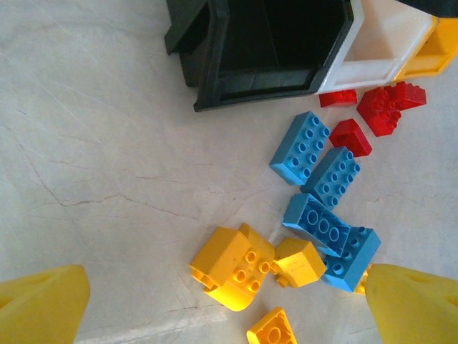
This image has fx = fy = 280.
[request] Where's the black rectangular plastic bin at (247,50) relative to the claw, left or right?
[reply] right
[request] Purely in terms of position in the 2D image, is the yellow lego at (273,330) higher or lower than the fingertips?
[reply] lower
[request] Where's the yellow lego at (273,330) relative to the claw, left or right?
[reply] right
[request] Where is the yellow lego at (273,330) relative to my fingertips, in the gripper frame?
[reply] right 3.8 cm; down 13.9 cm; forward 7.8 cm
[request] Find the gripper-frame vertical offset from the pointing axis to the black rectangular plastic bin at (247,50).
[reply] up 6.1 cm
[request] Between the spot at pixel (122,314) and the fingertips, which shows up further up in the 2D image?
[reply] the fingertips
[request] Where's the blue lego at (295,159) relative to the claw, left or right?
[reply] right
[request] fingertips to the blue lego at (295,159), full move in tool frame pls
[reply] right 6.1 cm; down 2.4 cm; forward 15.7 cm
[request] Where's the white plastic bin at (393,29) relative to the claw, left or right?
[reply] right
